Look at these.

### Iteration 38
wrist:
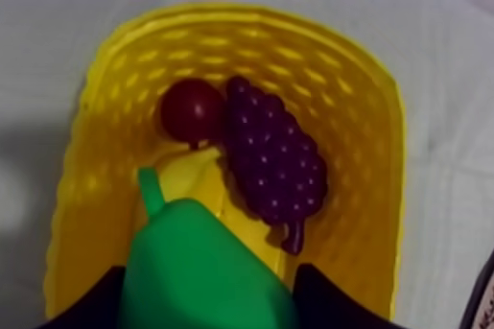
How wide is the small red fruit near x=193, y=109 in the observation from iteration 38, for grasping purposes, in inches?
1.9 inches.


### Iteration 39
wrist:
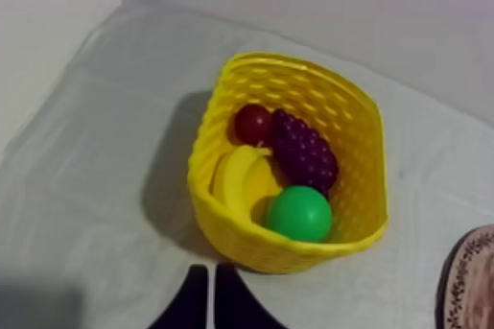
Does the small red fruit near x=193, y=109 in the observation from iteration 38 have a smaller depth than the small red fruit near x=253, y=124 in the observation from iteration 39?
Yes.

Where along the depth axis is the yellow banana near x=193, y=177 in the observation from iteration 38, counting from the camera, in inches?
11.2 inches.

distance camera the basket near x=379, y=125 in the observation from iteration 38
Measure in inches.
8.5 inches.

